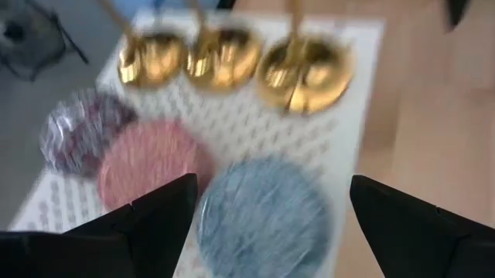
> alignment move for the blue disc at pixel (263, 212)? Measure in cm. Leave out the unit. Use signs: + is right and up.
(-0.4, -1.3)
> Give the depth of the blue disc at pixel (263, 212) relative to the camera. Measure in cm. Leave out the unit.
11.1
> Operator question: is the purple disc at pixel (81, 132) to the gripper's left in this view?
yes
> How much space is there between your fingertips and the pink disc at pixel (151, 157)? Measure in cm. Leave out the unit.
6.9
